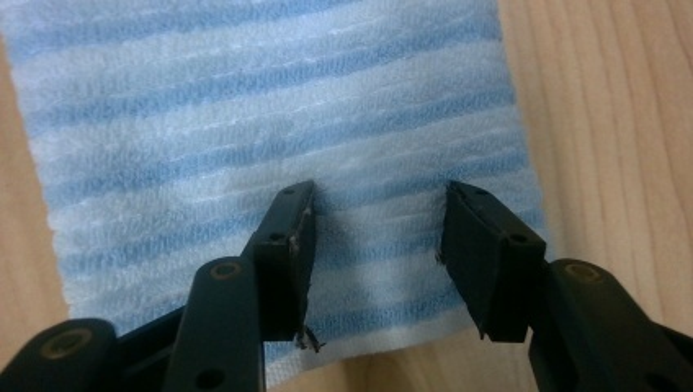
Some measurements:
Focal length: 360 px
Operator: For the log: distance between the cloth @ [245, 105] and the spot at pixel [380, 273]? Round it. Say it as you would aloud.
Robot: Two inches
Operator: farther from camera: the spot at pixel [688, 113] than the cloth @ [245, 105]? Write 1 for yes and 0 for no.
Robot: 1
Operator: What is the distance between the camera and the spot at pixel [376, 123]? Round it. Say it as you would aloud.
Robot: Four inches
